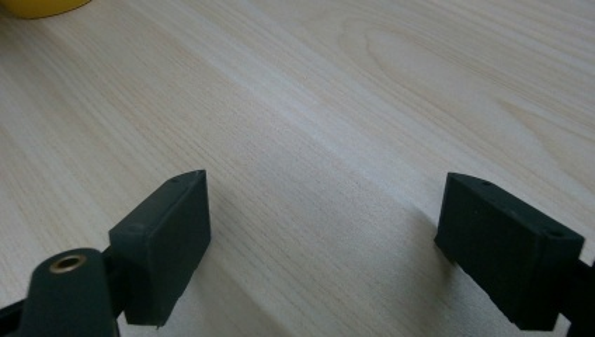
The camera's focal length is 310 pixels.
Camera-to-spot at pixel (183,275) range? -> 2.9 in
Check which of the spot at pixel (251,268) and the spot at pixel (114,104) is farther from the camera. -> The spot at pixel (114,104)
Farther one, the spot at pixel (455,59) or the spot at pixel (226,305)? -> The spot at pixel (455,59)
Please verify whether the lens is less than 13 in from the spot at pixel (303,98). Yes or no? -> Yes
Estimate depth: the spot at pixel (66,152). -> 4.7 in
Report the point-to-point distance between the spot at pixel (114,104) and the spot at pixel (303,98). -> 3.2 in
